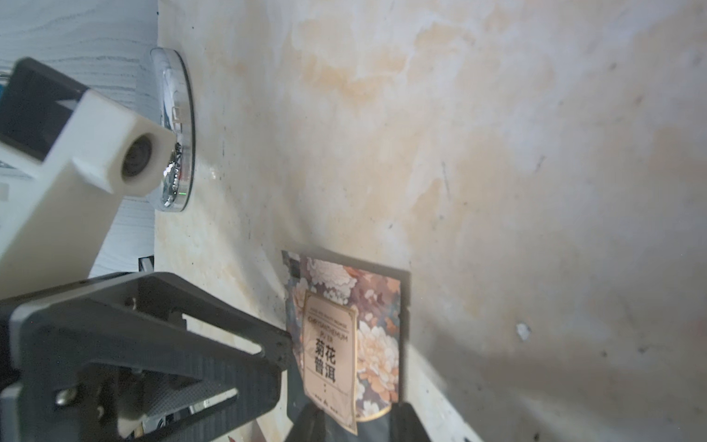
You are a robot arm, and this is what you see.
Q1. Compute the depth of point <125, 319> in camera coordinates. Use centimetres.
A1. 10.6cm

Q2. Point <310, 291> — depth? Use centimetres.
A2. 15.6cm

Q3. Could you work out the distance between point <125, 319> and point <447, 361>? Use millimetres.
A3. 108mm

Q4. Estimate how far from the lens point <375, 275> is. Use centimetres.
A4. 12.0cm

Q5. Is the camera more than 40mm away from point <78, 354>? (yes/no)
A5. Yes

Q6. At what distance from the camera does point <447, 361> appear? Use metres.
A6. 0.099m

